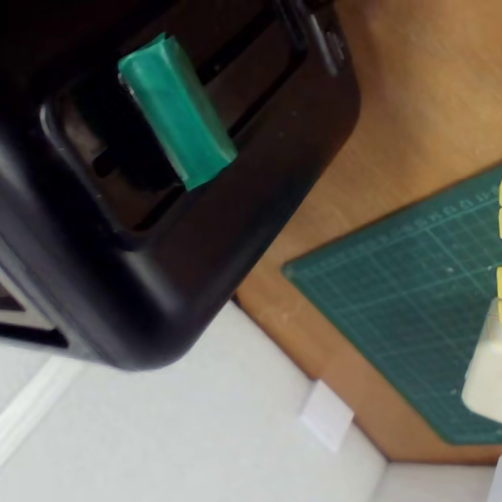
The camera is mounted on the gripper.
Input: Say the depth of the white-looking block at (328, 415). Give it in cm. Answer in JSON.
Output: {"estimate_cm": 68.6}
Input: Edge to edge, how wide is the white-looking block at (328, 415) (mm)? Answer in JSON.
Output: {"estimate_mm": 71}
